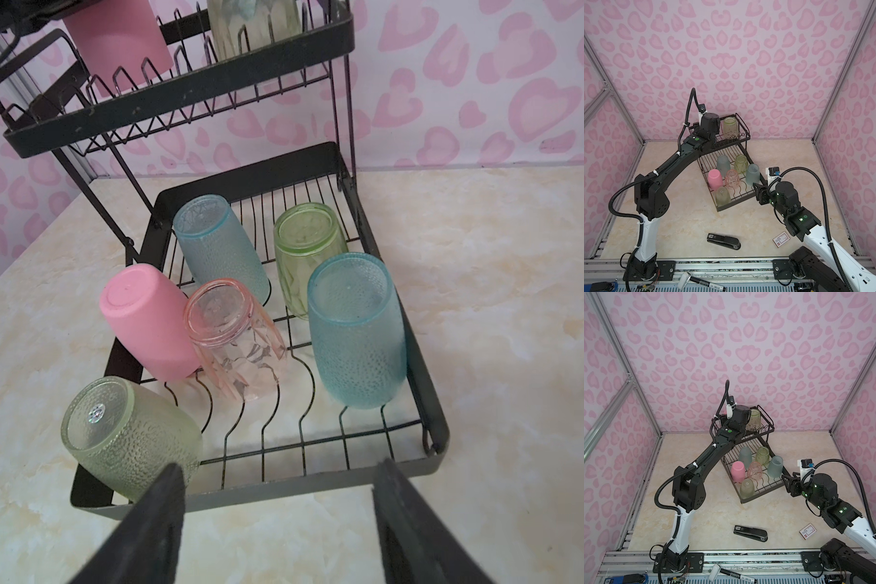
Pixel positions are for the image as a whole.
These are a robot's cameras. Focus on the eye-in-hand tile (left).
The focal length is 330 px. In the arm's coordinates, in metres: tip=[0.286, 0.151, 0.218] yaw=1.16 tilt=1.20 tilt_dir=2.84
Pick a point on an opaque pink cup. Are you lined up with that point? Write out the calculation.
Opaque pink cup: at (118, 50)
Spot straight below the gripper: (348, 557)
Offset right in the picture ≈ -0.119 m
Offset up in the picture ≈ 0.290 m
Picture right, in the arm's axes = (cos(yaw), sin(yaw)) = (cos(1.16), sin(1.16)) = (0.399, 0.917)
Picture up, in the arm's axes = (-sin(yaw), cos(yaw)) = (-0.917, 0.399)
Move = offset right × picture right + offset up × picture up = -0.119 × (0.399, 0.917) + 0.290 × (-0.917, 0.399) = (-0.313, 0.007) m
Goal = tip + move = (0.286, 0.151) + (-0.313, 0.007) = (-0.027, 0.158) m
Distance to move = √((-0.313)² + 0.007²) = 0.313 m
Lined up (within 0.02 m)? 0.313 ≥ 0.02, so no
